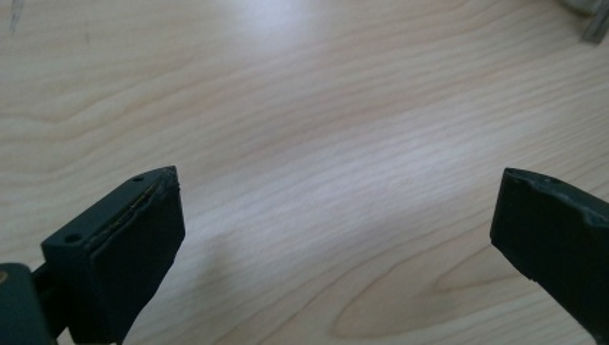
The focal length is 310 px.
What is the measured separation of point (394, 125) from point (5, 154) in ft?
0.536

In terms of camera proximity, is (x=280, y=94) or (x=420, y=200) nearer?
(x=420, y=200)

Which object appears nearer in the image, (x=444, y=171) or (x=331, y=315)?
(x=331, y=315)

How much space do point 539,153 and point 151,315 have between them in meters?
0.167

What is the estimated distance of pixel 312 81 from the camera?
0.149 meters

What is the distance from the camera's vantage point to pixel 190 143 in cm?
13.2

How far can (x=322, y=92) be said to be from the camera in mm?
146

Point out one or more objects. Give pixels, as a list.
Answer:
- case (601, 19)

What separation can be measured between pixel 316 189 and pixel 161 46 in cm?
10.8

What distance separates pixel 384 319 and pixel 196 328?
0.063 m

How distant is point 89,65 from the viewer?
14.9 cm

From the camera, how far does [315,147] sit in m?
0.133

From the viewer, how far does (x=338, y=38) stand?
0.532 ft

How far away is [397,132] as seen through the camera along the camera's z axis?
0.138m

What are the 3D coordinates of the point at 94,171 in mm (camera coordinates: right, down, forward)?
(-85, 0, 125)

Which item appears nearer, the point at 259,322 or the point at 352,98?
the point at 259,322

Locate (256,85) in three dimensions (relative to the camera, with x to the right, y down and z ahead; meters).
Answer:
(-0.023, -0.041, 0.147)

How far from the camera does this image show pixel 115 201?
0.068 meters
